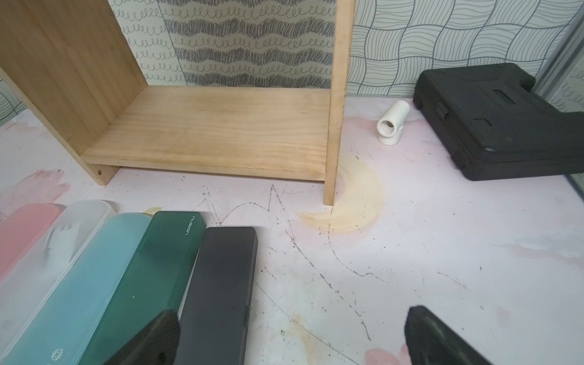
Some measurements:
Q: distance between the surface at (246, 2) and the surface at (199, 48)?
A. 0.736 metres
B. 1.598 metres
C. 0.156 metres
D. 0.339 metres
C.
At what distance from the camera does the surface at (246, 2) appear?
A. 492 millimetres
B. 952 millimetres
A.
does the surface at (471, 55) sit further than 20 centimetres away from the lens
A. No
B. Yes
B.
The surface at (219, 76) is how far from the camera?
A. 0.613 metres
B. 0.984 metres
A.
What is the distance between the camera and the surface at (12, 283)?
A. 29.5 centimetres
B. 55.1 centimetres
A.
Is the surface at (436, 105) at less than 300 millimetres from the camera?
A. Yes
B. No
B.
